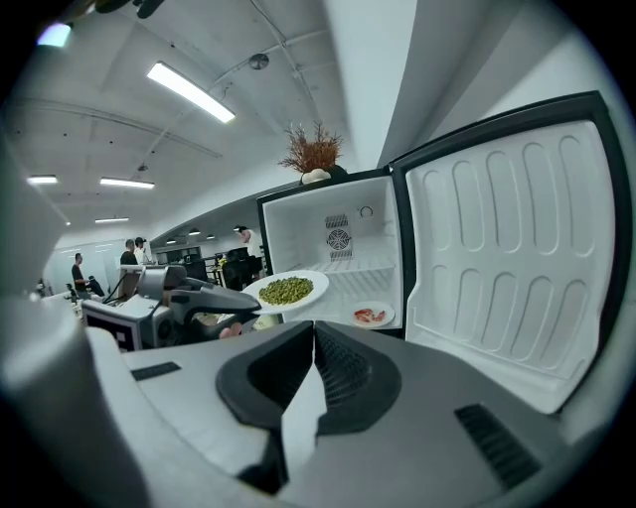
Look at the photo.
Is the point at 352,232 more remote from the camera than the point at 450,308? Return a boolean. True
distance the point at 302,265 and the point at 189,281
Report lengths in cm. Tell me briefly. Just about 50.0 cm.
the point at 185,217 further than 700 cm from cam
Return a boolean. False
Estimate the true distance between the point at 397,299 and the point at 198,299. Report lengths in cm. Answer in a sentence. I'd say 45.3 cm.
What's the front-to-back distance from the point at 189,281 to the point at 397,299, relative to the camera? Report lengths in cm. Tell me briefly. Roughly 23.9 cm farther from the camera.
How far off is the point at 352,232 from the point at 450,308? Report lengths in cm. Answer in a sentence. It's about 41.9 cm.
